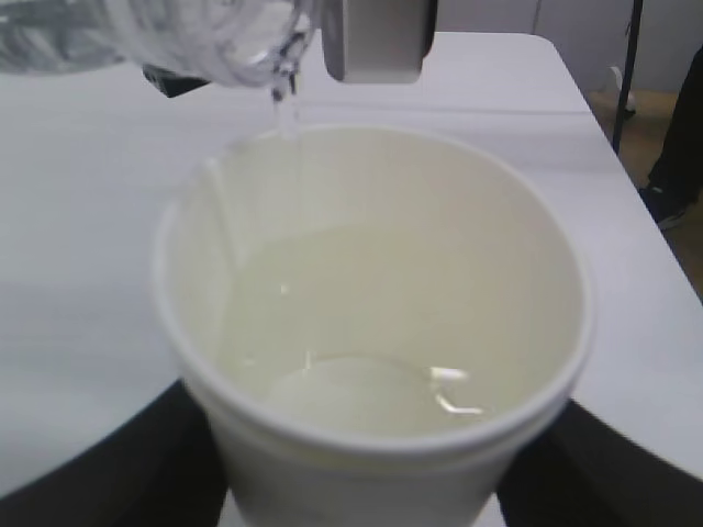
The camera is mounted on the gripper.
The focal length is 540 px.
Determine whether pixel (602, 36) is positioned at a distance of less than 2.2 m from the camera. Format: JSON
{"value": true}
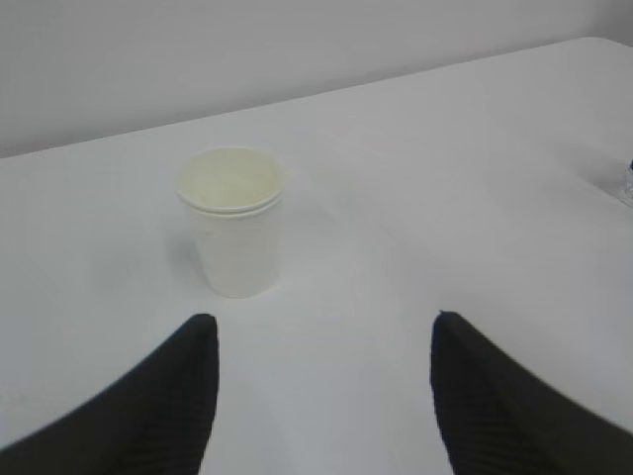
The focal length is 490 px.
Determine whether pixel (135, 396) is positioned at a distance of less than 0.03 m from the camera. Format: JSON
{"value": false}
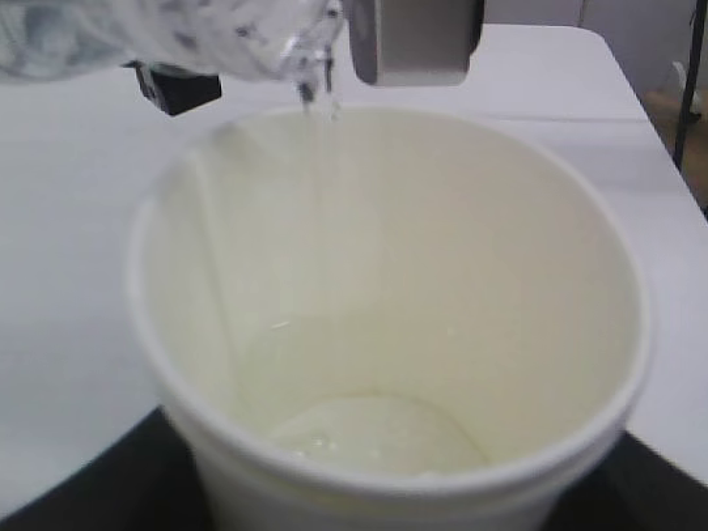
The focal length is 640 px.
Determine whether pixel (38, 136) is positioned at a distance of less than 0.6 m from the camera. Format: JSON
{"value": true}
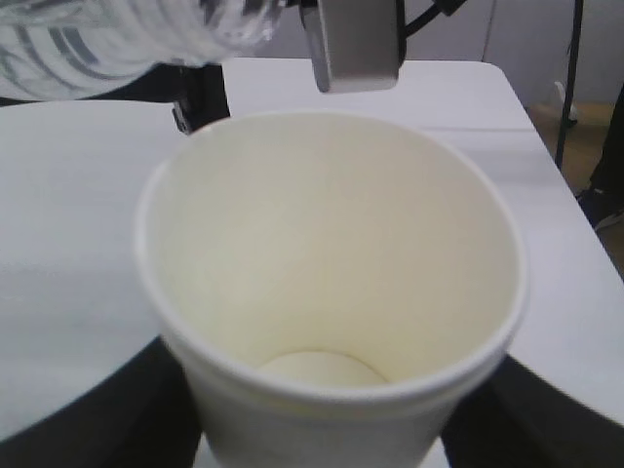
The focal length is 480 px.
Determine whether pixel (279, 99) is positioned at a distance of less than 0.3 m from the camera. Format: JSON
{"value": false}
